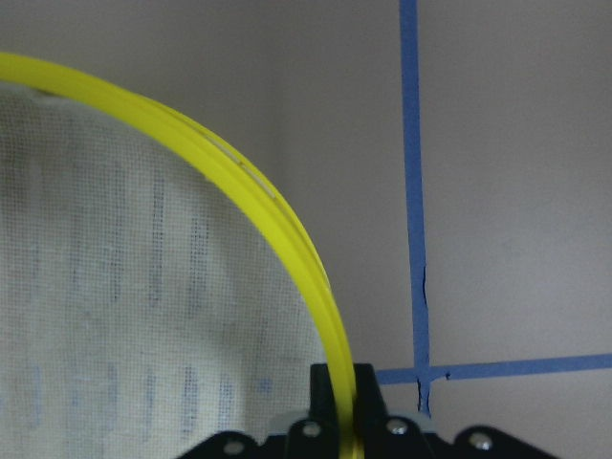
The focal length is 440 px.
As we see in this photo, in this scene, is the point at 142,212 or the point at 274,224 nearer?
the point at 274,224

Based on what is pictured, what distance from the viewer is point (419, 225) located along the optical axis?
0.266 m

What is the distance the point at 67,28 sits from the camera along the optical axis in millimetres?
244

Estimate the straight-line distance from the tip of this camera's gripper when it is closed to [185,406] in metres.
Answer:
0.061

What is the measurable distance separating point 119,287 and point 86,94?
0.079 m

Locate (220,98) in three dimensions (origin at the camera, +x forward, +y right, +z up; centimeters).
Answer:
(25.2, -5.2, 7.3)

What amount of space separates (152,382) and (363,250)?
0.465 feet

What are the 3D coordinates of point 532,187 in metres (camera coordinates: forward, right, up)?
(0.267, 0.133, 0.023)

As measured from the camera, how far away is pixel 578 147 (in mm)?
266

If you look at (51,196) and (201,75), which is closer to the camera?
(51,196)

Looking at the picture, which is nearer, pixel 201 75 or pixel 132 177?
pixel 132 177

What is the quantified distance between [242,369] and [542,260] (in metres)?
0.201

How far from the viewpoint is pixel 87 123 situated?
0.149 meters

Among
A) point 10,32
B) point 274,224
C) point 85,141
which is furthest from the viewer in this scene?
point 10,32

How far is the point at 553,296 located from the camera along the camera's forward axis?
276mm

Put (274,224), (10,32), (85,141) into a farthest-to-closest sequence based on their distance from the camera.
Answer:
(10,32) → (85,141) → (274,224)

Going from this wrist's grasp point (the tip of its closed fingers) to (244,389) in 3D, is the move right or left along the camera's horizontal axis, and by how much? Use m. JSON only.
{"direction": "left", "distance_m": 0.037}

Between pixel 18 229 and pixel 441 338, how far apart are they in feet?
0.755

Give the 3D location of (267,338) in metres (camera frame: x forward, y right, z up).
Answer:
(0.164, -0.017, -0.041)

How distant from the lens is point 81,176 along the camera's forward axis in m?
0.155

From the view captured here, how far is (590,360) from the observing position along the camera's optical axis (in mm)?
282

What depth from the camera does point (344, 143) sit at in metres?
0.259

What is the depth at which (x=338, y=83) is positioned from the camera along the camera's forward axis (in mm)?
254

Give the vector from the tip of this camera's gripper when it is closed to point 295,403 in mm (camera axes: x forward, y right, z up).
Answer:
(6, -17, -6)

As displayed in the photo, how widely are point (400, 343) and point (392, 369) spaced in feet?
0.056

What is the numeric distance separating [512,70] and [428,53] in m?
0.051

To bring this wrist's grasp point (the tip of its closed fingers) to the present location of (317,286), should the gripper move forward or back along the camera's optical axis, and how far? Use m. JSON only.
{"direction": "back", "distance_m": 0.037}
